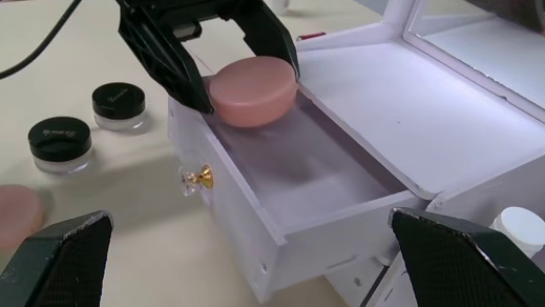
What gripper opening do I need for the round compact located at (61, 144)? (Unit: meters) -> Approx. 0.049 m
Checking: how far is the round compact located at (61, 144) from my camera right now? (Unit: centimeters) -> Approx. 35.4 cm
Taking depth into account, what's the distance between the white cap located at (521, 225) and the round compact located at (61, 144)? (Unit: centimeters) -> Approx. 32.4 cm
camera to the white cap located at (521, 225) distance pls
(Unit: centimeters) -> Approx. 19.3 cm
